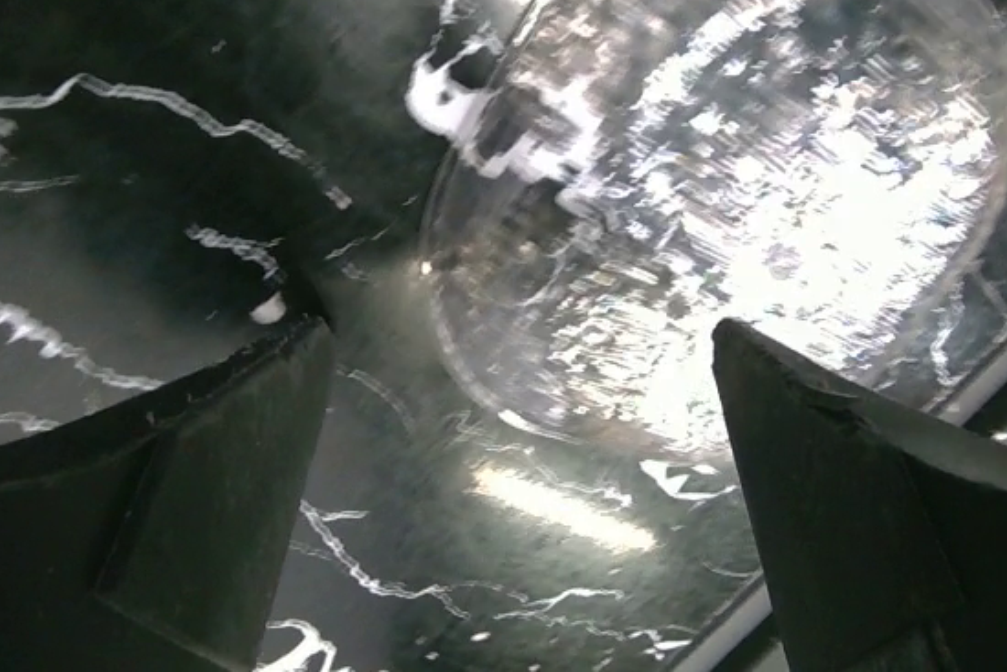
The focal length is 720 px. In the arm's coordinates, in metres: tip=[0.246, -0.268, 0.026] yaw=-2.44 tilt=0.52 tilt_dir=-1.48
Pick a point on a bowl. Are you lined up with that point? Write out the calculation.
Bowl: at (747, 160)
Going straight down, the gripper lands at: (500, 296)
Offset right in the picture ≈ 0.060 m
Offset up in the picture ≈ 0.028 m
Picture right, in the arm's axes = (cos(yaw), sin(yaw)) = (cos(-2.44), sin(-2.44)) = (-0.764, -0.645)
Picture up, in the arm's axes = (-sin(yaw), cos(yaw)) = (0.645, -0.764)
Move = offset right * picture right + offset up * picture up = 0.060 * (-0.764, -0.645) + 0.028 * (0.645, -0.764) = (-0.028, -0.060) m
New position = tip + move = (0.246, -0.268) + (-0.028, -0.060) = (0.218, -0.328) m
Distance to move = sqrt((-0.028)^2 + (-0.060)^2) = 0.066 m
Lined up (within 0.02 m)? 0.066 >= 0.02, so no
